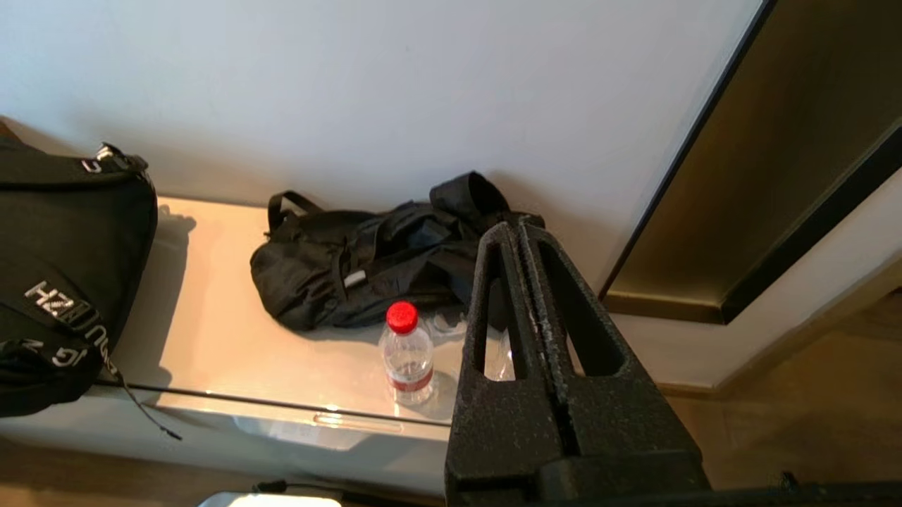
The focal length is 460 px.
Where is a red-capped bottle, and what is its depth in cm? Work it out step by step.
Location: (405, 342)
Endpoints: (383, 359), (433, 346)
Apparent size = √((433 − 383)² + (359 − 346)²) = 52 px
Physical size ≈ 6.2 cm
Distance from the camera = focal length × physical size ÷ apparent size = 460 × 6.2 ÷ 52 = 54.8 cm
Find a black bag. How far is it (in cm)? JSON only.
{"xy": [76, 201], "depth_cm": 63.8}
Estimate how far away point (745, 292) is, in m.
1.052
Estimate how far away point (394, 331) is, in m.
0.506
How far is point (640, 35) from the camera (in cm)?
56.0
